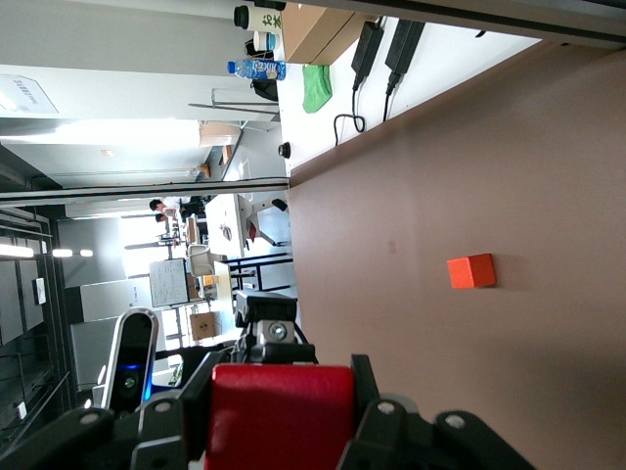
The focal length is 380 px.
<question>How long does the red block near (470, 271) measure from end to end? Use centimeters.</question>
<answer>6.6 cm</answer>
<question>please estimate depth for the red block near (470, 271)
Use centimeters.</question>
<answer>58.4 cm</answer>
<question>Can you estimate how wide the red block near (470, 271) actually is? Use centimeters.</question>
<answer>4.7 cm</answer>
